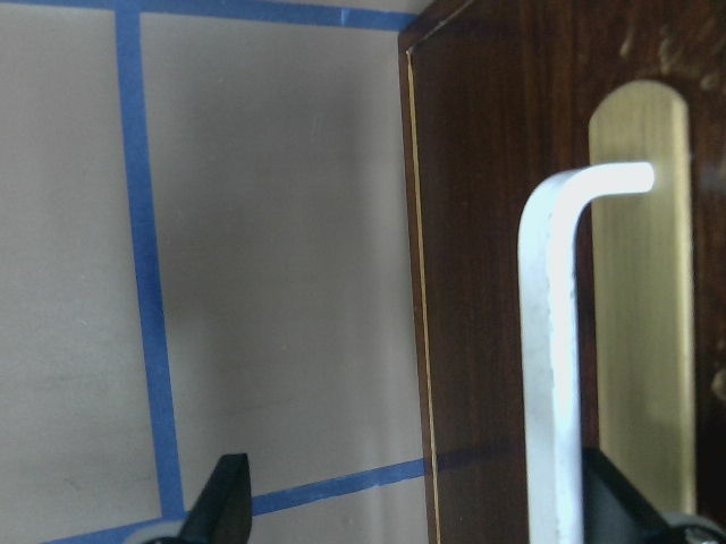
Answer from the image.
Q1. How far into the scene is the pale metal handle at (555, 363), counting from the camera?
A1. That's 4.9 inches.

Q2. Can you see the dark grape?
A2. no

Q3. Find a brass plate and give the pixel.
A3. (642, 282)

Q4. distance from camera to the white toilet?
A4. I can't see the white toilet here.

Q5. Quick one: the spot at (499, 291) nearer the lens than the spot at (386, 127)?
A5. yes

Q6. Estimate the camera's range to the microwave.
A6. I can't tell, because I don't see any microwave.

